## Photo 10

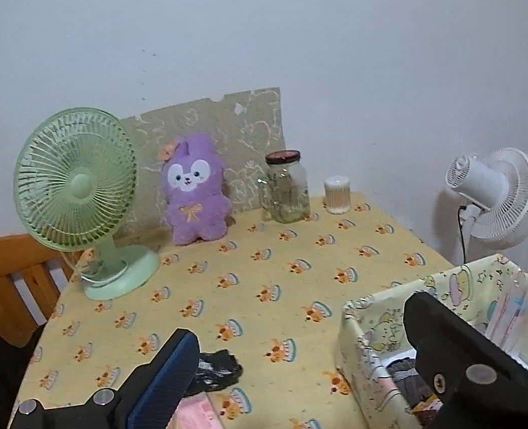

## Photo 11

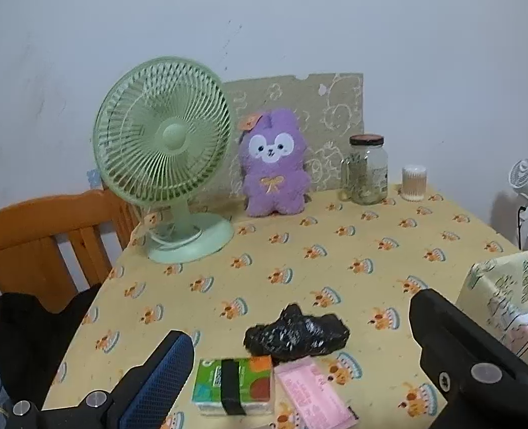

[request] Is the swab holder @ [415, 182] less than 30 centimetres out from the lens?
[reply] nope
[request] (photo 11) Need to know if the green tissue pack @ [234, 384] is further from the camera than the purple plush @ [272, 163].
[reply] nope
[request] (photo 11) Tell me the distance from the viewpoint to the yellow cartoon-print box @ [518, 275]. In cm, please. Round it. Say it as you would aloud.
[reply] twenty-two centimetres
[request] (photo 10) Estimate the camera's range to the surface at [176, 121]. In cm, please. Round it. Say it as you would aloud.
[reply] sixty-five centimetres
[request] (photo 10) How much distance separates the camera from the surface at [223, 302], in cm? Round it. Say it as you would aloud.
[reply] forty-four centimetres
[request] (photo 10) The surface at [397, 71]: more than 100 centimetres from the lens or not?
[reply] nope
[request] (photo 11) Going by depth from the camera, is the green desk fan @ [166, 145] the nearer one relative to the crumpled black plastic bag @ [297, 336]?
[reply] nope
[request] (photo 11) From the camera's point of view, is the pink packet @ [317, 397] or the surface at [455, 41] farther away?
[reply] the surface at [455, 41]
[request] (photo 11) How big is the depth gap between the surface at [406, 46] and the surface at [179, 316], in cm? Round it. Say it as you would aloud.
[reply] twenty-two centimetres
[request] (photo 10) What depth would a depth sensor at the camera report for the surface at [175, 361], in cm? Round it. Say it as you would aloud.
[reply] nine centimetres
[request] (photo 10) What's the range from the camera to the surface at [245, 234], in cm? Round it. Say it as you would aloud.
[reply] sixty-three centimetres
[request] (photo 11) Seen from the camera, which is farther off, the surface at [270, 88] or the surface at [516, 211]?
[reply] the surface at [516, 211]
